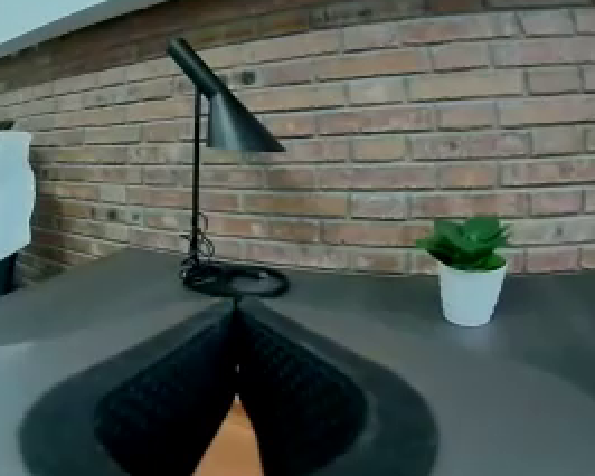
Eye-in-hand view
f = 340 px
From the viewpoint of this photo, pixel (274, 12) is 65.4 cm away.
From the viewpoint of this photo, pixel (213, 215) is 84.3 cm away.
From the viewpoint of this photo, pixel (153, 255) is 88.2 cm away.
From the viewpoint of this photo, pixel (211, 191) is 82.5 cm away.
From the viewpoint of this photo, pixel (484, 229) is 55.2 cm away.
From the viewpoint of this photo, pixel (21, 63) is 90.4 cm away.
